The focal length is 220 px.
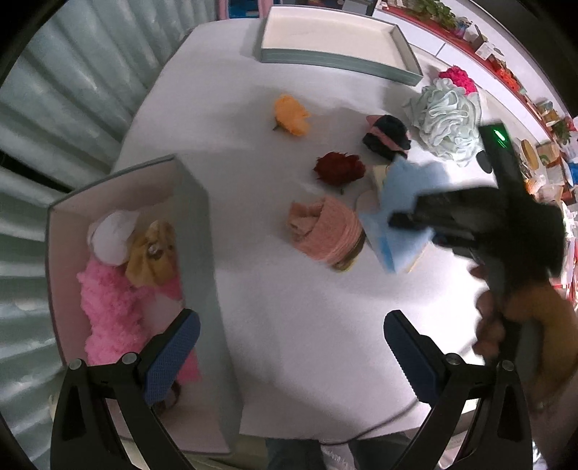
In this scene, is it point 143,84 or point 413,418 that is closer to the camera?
point 413,418

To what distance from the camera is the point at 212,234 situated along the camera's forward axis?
262 mm

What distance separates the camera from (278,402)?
9.77 inches

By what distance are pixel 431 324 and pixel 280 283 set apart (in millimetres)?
231

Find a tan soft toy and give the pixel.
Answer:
(152, 253)

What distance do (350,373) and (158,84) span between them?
0.570 metres

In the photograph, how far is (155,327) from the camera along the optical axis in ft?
0.783

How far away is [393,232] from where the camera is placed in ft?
0.577

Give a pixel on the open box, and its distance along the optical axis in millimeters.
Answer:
(202, 231), 228 millimeters

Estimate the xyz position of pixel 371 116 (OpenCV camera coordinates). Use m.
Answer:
(0.117, -0.185, 0.265)

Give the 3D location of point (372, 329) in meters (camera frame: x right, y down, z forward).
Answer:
(0.108, 0.108, 0.263)

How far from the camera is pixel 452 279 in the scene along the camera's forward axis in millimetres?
275

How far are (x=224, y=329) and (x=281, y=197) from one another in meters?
0.178

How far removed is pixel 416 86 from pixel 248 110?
334 mm

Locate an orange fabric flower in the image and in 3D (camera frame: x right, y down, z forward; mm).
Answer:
(291, 116), at (2, -166, 251)

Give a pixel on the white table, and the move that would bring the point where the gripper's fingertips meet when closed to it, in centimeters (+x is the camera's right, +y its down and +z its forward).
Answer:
(307, 325), offset (2.2, 6.2, 12.9)

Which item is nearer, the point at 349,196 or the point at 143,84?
the point at 349,196

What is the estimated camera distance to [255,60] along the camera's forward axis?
288 mm

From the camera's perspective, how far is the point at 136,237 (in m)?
0.197

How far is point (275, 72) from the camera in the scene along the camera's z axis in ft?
0.943

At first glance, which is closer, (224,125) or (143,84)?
(224,125)

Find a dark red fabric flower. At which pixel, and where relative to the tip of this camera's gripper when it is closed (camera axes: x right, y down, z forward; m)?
(338, 168), offset (0.057, -0.125, 0.114)
